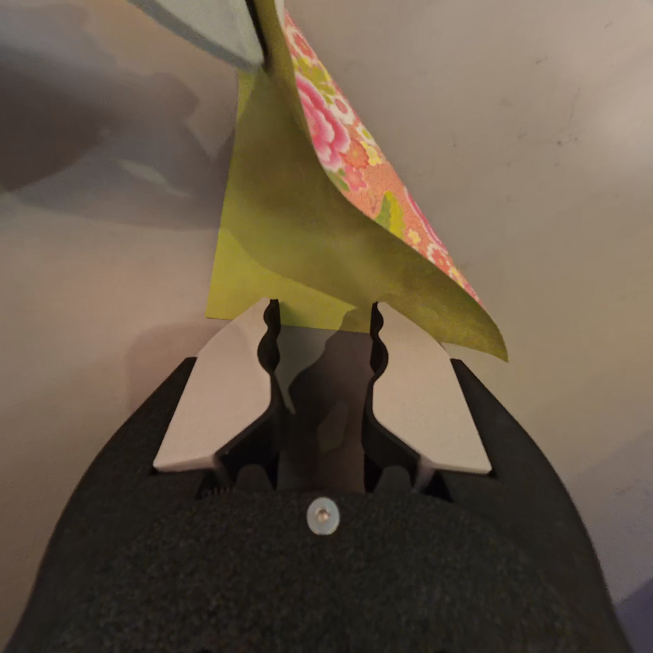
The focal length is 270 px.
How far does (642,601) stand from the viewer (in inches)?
5.04

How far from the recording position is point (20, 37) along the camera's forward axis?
0.538 ft

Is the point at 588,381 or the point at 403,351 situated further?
the point at 588,381

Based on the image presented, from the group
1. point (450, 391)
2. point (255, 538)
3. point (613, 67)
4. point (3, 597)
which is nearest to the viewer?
point (255, 538)

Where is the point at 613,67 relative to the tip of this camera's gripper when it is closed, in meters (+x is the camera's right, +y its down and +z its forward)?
(0.180, -0.151, 0.028)

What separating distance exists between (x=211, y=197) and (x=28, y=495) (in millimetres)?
171

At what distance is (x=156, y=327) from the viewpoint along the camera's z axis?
14.2 centimetres

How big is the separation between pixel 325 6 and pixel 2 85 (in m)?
0.198

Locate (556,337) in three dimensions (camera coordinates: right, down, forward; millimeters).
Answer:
(123, 6, 146)

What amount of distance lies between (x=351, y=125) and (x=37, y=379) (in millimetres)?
183

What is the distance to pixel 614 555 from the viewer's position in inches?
5.15

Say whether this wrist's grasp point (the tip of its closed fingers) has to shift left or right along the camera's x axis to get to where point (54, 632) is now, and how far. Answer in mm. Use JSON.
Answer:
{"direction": "left", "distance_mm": 39}

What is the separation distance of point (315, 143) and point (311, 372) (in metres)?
0.100

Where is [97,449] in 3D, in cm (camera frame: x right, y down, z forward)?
(-11.1, 5.9, 13.2)

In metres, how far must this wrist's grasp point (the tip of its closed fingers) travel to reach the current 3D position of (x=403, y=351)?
0.059

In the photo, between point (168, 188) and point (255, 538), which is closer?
point (255, 538)

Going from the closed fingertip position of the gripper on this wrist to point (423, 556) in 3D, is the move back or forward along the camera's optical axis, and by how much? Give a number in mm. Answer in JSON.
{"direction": "back", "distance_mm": 98}

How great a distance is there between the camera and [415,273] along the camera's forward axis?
0.145 m

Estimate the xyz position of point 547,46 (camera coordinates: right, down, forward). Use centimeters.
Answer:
(13.9, -17.6, 17.2)

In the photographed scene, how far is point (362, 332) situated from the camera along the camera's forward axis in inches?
5.68

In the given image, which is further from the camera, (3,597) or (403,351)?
(3,597)

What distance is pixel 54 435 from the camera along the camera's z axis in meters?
0.133

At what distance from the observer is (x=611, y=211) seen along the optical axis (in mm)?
157

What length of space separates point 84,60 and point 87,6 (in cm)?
3.8

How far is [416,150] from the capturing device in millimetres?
161

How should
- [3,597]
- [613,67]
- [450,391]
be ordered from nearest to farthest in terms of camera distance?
[450,391] < [3,597] < [613,67]

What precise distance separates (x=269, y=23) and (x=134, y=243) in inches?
5.03
